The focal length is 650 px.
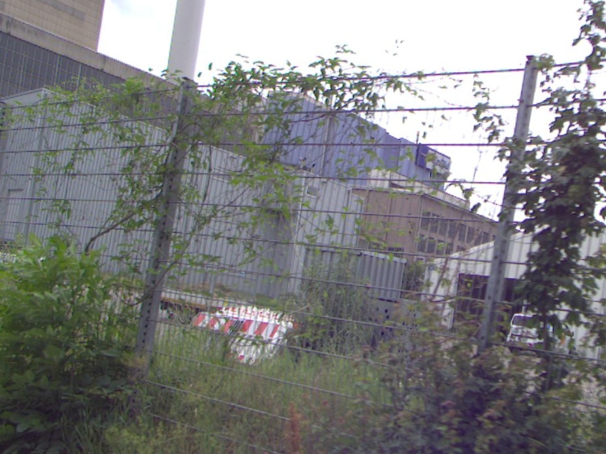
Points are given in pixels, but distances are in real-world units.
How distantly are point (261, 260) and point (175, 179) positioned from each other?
3.33ft

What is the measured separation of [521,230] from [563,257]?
238 millimetres

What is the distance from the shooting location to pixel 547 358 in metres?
2.90

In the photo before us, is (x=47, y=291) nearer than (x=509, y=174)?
No

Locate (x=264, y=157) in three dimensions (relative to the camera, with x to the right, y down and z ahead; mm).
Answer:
(-218, -397, 4097)

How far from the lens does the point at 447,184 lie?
335 cm

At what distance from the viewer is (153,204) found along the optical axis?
4.79m

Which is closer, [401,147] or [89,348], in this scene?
[401,147]

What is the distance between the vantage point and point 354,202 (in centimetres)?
379

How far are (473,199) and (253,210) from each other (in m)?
1.48

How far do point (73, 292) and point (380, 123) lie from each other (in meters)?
2.25

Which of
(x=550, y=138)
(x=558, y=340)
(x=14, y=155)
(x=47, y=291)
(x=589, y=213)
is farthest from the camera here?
(x=14, y=155)

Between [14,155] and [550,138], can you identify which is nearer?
[550,138]

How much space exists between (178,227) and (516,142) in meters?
2.47

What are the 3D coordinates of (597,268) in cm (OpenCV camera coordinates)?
(141, 18, 293)

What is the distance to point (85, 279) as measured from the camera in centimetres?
449

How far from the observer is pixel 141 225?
15.6 ft

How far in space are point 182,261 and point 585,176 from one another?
2558mm

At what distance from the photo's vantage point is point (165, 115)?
16.6ft

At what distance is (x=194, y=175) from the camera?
4.64 m

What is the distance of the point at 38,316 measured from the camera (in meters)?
4.19

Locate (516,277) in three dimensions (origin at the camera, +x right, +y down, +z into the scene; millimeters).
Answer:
(1053, 231, 3067)

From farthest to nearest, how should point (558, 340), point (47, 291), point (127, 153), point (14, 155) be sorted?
point (14, 155), point (127, 153), point (47, 291), point (558, 340)
